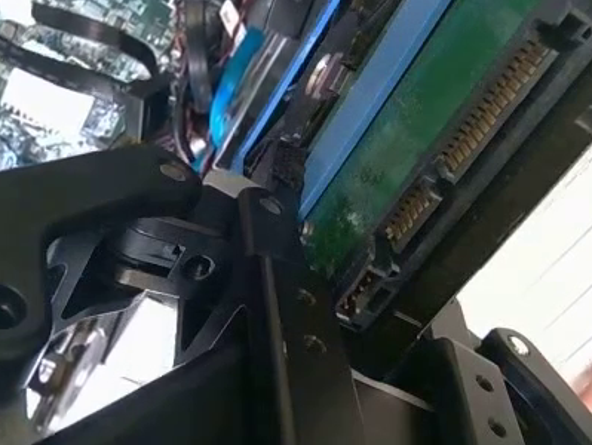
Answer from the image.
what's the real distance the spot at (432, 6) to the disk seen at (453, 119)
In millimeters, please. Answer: roughly 30 millimeters
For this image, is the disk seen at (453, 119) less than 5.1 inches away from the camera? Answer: Yes
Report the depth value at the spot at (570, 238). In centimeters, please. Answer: I'd say 41.6 centimeters.
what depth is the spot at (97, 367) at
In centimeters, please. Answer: Approximately 25.1 centimeters.
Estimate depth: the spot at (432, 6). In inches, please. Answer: Depth: 4.5 inches.
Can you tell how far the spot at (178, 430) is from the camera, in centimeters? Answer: About 6.8 centimeters from the camera.
